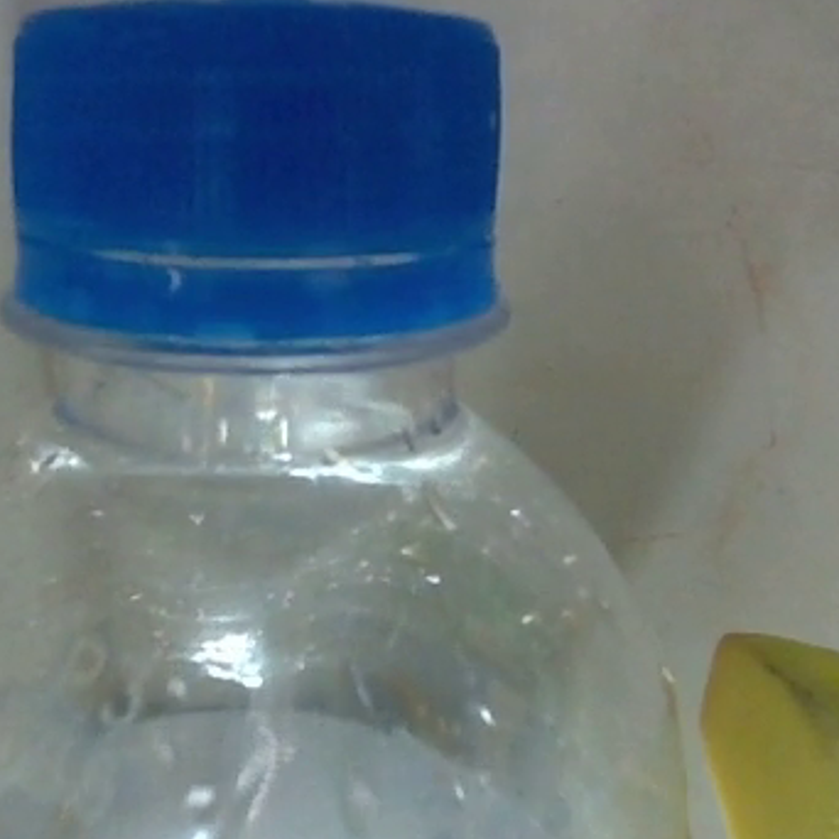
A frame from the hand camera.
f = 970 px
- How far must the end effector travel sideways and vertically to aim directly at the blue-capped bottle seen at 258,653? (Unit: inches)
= left 0.1, up 0.8
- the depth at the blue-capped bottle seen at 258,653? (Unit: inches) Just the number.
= 2.7
